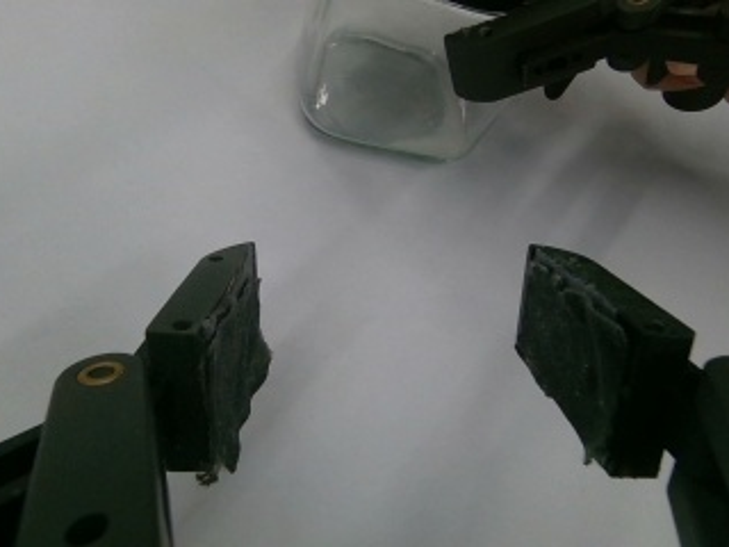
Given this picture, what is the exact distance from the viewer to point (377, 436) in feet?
0.46

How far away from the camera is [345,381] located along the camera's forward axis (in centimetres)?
14.4

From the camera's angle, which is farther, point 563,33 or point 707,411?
point 563,33

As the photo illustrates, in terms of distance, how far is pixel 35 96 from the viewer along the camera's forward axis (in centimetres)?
15.5

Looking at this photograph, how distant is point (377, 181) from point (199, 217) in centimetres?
6.6

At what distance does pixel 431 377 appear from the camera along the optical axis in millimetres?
153

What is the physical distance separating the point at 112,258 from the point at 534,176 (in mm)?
165

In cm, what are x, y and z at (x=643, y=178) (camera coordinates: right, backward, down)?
(12.9, -23.3, -4.4)

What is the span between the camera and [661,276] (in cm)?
20.6

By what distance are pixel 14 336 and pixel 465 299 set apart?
134 mm

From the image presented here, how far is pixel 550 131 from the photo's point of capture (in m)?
0.23

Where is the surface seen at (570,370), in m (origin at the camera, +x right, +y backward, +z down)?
(0.036, -0.088, 0.017)

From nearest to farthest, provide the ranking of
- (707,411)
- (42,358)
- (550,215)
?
(707,411), (42,358), (550,215)

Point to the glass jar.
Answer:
[383,78]

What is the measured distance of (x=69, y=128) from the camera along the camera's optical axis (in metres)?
0.15

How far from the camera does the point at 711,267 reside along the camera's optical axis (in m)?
0.22

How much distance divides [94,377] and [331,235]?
106 mm

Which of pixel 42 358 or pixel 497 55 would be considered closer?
pixel 42 358
